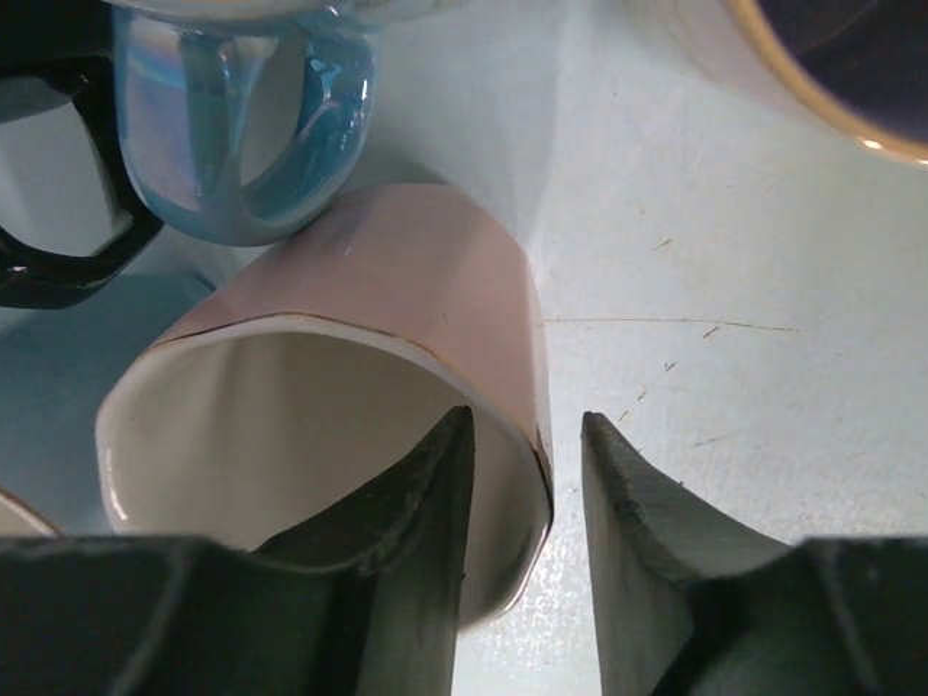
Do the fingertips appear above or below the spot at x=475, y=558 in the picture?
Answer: above
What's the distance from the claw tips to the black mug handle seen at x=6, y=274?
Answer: 4.1 in
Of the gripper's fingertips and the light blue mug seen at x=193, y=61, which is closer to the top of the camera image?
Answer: the light blue mug seen at x=193, y=61
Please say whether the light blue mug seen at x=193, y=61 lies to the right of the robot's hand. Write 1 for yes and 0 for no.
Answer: 0
